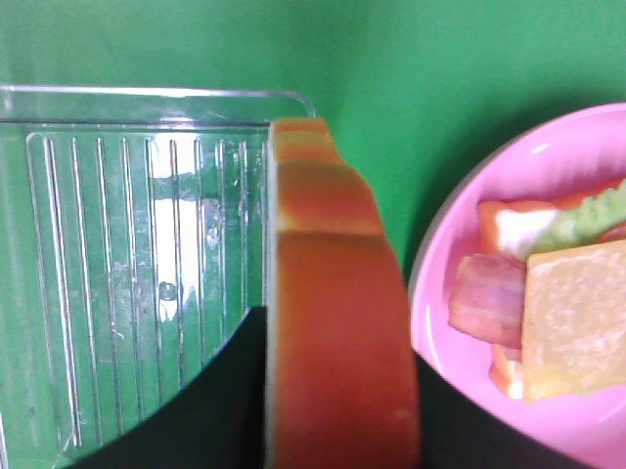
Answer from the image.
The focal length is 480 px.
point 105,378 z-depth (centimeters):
25
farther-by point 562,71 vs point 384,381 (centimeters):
19
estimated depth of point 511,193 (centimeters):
25
